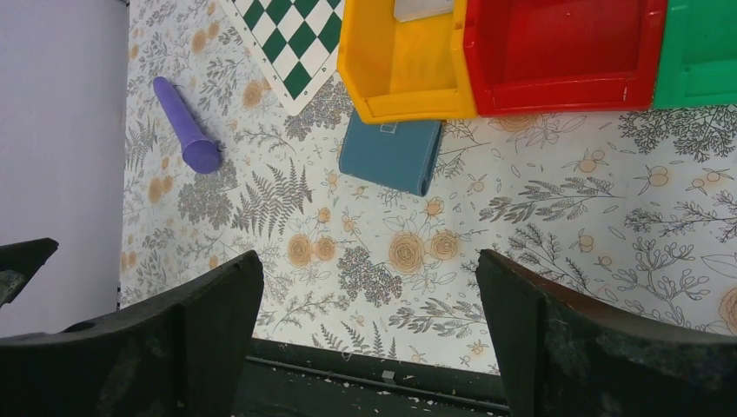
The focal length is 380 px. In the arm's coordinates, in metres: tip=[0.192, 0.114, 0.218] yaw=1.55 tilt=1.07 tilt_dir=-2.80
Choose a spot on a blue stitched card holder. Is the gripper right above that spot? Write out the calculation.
Blue stitched card holder: at (390, 151)
Going straight down, the gripper lands at: (508, 249)
Offset right in the picture ≈ -0.104 m
Offset up in the picture ≈ 0.097 m
Picture right, in the arm's axes = (cos(yaw), sin(yaw)) = (cos(1.55), sin(1.55)) = (0.021, 1.000)
Picture up, in the arm's axes = (-sin(yaw), cos(yaw)) = (-1.000, 0.021)
Move = offset right × picture right + offset up × picture up = -0.104 × (0.021, 1.000) + 0.097 × (-1.000, 0.021) = (-0.099, -0.102) m
Target = tip + move = (0.192, 0.114) + (-0.099, -0.102) = (0.093, 0.012) m
Distance to move = √((-0.099)² + (-0.102)²) = 0.142 m
Lined up (within 0.02 m)? 0.142 ≥ 0.02, so no
